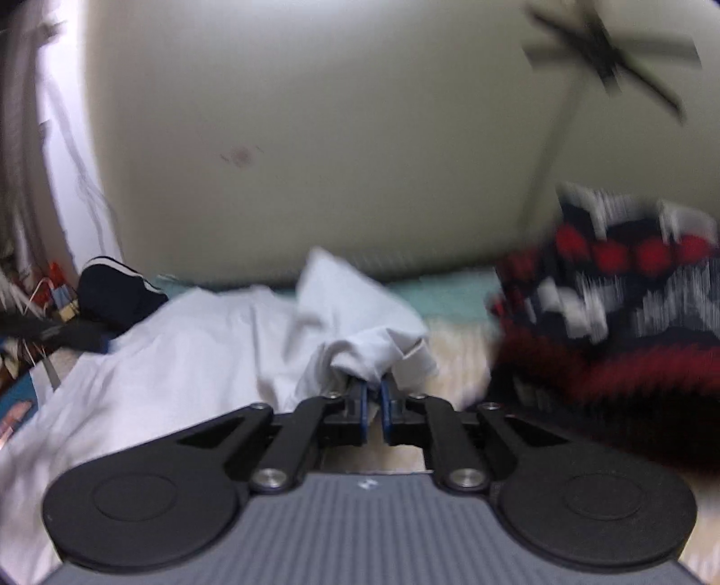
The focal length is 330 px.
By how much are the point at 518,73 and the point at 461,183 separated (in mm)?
173

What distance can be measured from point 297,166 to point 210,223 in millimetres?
193

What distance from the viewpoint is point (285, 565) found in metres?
0.04

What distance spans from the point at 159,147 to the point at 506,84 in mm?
565

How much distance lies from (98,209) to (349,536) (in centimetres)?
88.9

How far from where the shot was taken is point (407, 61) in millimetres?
342

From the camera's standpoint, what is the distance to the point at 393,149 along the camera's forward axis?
407mm

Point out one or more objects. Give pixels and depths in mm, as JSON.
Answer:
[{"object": "dark folded garment", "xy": [118, 284], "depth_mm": 422}]

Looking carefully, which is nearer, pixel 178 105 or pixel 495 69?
pixel 495 69

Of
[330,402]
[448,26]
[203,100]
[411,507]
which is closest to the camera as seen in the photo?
[411,507]

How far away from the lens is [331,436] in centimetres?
9.0

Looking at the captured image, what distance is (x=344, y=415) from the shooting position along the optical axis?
97 millimetres

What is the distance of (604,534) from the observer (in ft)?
0.11

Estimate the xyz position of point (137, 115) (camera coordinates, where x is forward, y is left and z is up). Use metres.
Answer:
(0.448, 0.447, 0.359)

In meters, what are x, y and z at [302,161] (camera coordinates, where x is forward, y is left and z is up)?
(0.435, 0.095, 0.199)

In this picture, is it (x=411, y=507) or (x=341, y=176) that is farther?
(x=341, y=176)

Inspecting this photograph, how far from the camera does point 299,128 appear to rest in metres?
0.41

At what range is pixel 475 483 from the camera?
5.4 centimetres
